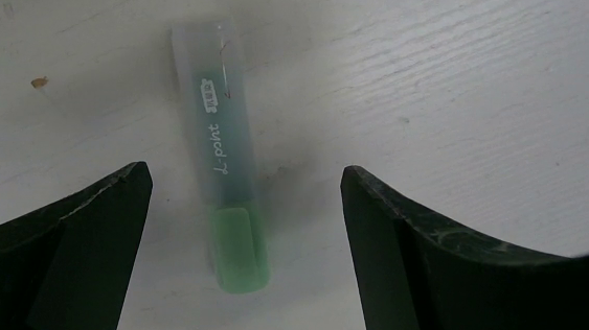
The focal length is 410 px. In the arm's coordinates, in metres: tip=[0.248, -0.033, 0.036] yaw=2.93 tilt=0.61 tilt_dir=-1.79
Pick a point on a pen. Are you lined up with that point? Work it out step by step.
Pen: at (217, 147)
Going straight down, the gripper lands at: (245, 161)
Error right in the image ≈ -0.011 m
Error up in the image ≈ 0.007 m
Image right, in the arm's axes = (cos(yaw), sin(yaw)) = (cos(2.93), sin(2.93)) = (-0.978, 0.210)
Image up, in the arm's axes = (-sin(yaw), cos(yaw)) = (-0.210, -0.978)
Move = error right × image right + error up × image up = -0.011 × (-0.978, 0.210) + 0.007 × (-0.210, -0.978) = (0.009, -0.009) m
Target = tip + move = (0.248, -0.033) + (0.009, -0.009) = (0.257, -0.042) m
Distance to move = √(0.009² + (-0.009)²) = 0.013 m
Lined up (within 0.02 m)? 0.013 < 0.02, so yes
